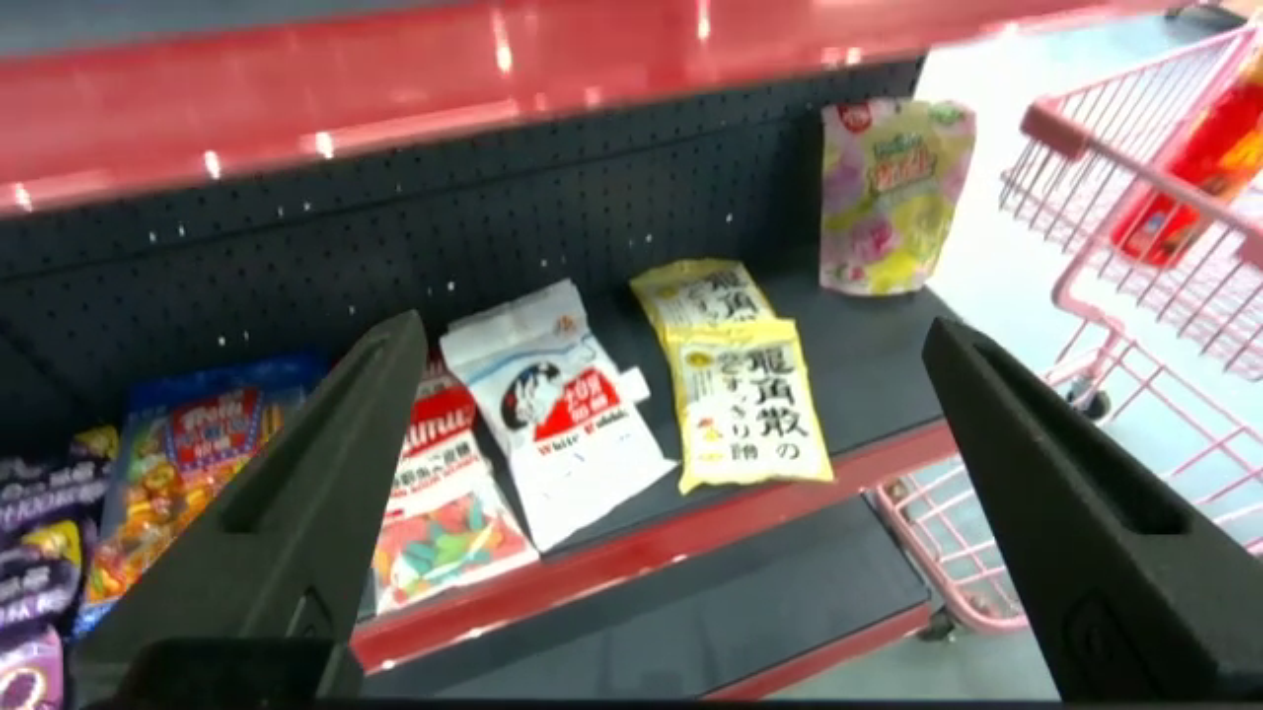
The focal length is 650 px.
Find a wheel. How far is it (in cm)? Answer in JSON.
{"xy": [940, 632], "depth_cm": 94.9}
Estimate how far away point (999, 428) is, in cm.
10.3
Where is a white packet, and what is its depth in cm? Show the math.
Location: (523, 354)
Endpoints: (495, 310), (609, 511)
Size in the image = √((609 − 495)² + (511 − 310)²) = 231 px
True size ≈ 21.9 cm
Depth = focal length × true size ÷ size in the image = 650 × 21.9 ÷ 231 = 61.6 cm
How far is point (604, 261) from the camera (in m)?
0.719
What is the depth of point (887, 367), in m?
0.669
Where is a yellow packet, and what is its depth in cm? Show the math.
Location: (752, 434)
Endpoints: (678, 410), (812, 398)
Size in the image = √((812 − 678)² + (410 − 398)²) = 135 px
True size ≈ 12.7 cm
Depth = focal length × true size ÷ size in the image = 650 × 12.7 ÷ 135 = 61.1 cm
